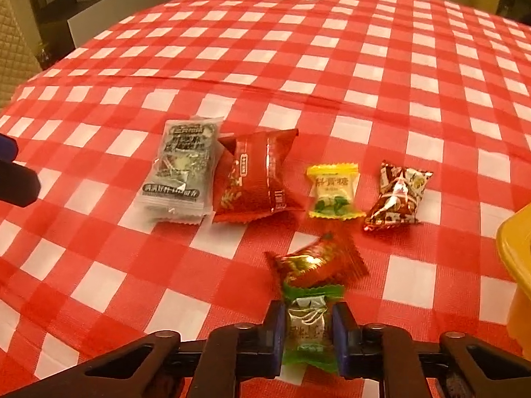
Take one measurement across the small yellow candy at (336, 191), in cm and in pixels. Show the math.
Real size ≈ 2.7 cm
Endpoints: (310, 194), (355, 190)
Apparent size = √((355 - 310)² + (194 - 190)²) = 45 px
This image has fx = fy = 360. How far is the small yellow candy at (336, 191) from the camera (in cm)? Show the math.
Distance from the camera = focal length × real size / apparent size = 360 × 2.7 / 45 = 21.6 cm
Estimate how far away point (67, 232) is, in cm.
20.5
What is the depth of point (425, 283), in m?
0.189
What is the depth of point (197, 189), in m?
0.204
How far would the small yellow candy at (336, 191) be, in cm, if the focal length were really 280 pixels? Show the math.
Distance from the camera = focal length × real size / apparent size = 280 × 2.7 / 45 = 16.8 cm
